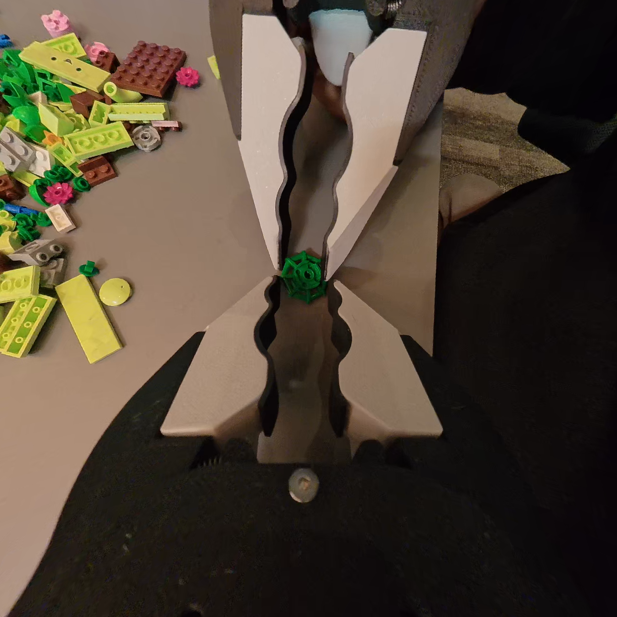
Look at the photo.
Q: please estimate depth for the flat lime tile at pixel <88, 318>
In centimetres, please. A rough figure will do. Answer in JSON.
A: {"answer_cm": 14}
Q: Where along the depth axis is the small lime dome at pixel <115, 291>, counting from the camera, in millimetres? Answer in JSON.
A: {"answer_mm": 142}
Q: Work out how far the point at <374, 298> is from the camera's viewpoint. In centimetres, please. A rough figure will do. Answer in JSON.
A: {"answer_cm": 16}
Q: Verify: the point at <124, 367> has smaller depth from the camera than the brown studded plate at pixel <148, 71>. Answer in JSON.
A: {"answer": true}
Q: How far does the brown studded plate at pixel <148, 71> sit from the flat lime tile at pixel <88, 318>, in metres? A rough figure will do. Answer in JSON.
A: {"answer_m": 0.16}
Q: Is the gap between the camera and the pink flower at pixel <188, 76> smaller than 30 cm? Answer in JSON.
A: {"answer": true}
